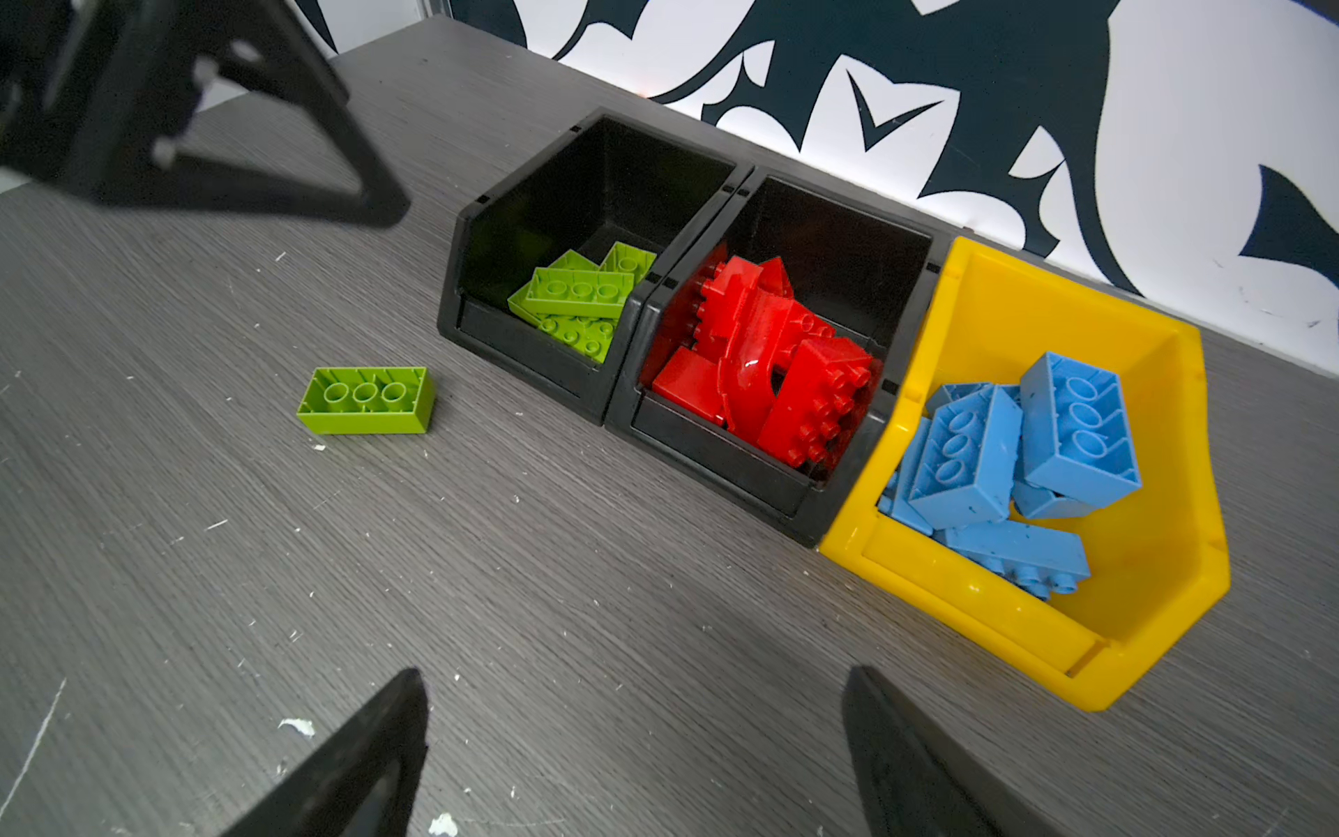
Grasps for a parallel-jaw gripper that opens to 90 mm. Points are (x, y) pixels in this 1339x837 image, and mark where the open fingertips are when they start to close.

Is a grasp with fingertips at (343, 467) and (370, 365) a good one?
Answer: Yes

